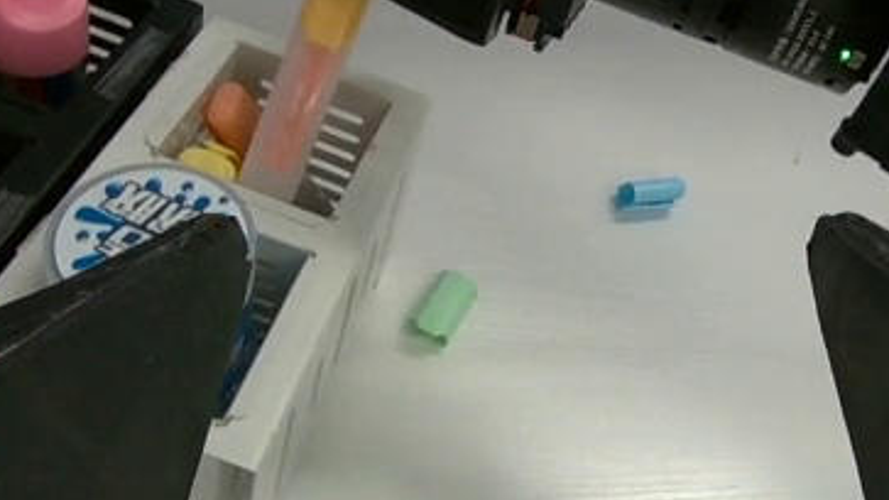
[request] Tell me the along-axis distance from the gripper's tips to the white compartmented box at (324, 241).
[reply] 11.6 cm.
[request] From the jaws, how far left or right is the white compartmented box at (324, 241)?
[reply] Left by 8.5 cm.
